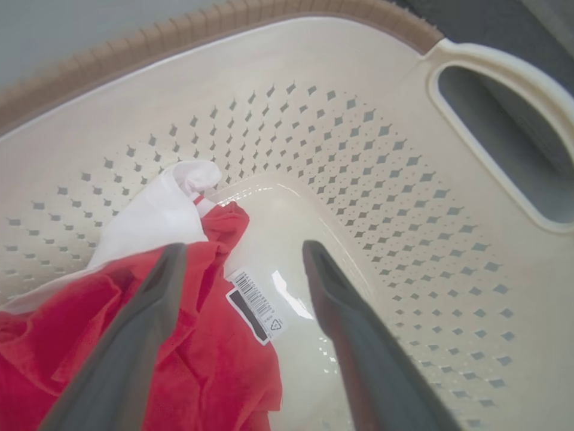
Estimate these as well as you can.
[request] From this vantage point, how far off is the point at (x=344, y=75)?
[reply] About 18.8 centimetres.
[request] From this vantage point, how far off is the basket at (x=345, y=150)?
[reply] About 22.3 centimetres.
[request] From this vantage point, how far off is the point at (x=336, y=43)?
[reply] About 17.6 centimetres.
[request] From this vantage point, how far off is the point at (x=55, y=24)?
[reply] About 29.7 centimetres.
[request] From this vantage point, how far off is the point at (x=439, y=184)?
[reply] About 18.8 centimetres.
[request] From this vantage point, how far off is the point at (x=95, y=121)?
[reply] About 14.6 centimetres.
